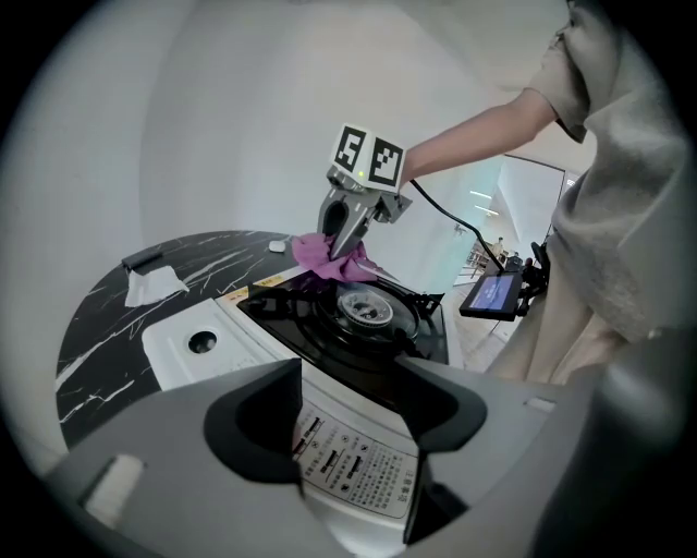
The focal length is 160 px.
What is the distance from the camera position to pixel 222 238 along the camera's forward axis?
0.467 m

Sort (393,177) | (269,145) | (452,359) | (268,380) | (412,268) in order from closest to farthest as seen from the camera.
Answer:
(268,380) → (452,359) → (393,177) → (269,145) → (412,268)

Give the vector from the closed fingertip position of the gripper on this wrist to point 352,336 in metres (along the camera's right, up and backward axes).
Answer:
(-0.004, 0.001, -0.034)

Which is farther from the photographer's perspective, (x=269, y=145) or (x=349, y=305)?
(x=269, y=145)

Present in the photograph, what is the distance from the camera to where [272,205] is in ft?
2.553

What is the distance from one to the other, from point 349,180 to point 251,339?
0.736 feet

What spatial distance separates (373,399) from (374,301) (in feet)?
0.450

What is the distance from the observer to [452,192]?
4.627 ft

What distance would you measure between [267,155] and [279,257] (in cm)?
59.8

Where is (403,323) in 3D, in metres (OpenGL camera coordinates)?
(0.068, -0.055, -0.193)

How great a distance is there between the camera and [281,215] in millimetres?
826

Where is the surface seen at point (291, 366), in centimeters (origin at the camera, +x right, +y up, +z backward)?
(-3.9, -6.1, -10.2)

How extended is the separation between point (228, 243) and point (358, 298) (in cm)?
46.7

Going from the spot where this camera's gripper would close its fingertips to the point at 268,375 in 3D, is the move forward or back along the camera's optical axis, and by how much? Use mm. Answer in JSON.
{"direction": "back", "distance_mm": 25}

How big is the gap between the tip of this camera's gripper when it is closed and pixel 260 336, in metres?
0.081

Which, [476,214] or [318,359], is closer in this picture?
[318,359]

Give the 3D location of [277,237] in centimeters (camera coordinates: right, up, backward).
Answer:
(-27.8, 16.3, -60.2)

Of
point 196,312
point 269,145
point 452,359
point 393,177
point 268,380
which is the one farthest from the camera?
point 269,145

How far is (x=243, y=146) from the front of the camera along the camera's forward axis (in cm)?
56.1

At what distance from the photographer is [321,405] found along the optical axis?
0.287 feet

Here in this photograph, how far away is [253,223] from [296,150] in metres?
0.439

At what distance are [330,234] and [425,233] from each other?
1.562 meters

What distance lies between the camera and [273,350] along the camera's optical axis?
11.5cm

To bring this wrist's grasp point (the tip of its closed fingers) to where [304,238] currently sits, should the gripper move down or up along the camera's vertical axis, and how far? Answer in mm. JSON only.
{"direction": "up", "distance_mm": 114}

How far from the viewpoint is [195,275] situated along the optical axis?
10.71 inches

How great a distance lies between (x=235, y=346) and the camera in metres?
0.106

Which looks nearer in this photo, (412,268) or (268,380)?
(268,380)
